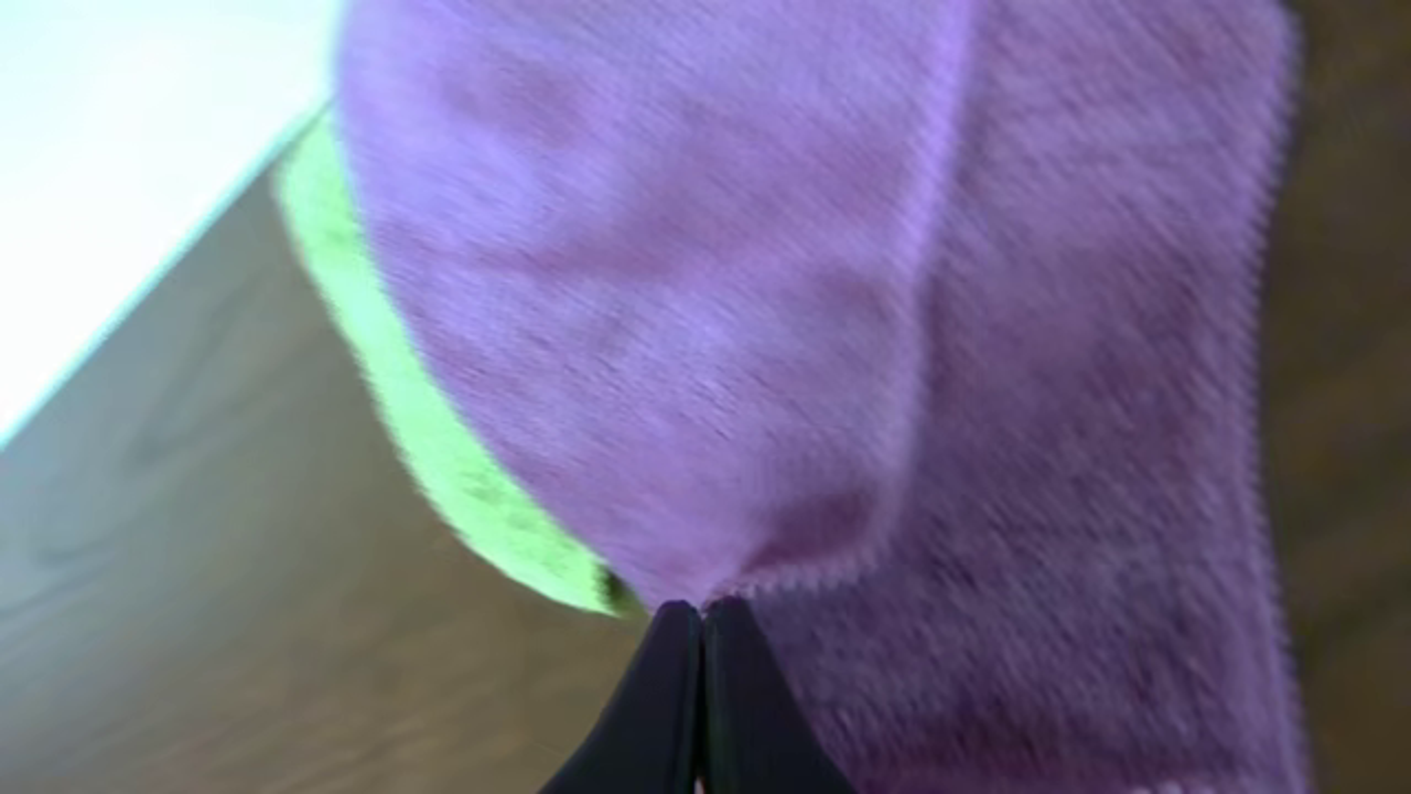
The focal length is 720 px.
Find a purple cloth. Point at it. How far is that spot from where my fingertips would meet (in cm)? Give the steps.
Where the fingertips would meet: pixel (697, 656), depth: about 9.5 cm
Purple cloth: pixel (816, 250), depth: about 10.7 cm
Forward = object depth - fingertip depth = 10.7 - 9.5 = 1.2 cm
Right of the fingertips: about 1.8 cm
Down from the fingertips: about -5.6 cm
Total distance = sqrt(forward^2 + right^2 + down^2) = sqrt(1.2^2 + 1.8^2 + (-5.6)^2) = 6.0 cm
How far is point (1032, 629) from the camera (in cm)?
9.9
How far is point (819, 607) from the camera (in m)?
0.11
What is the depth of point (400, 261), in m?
0.13
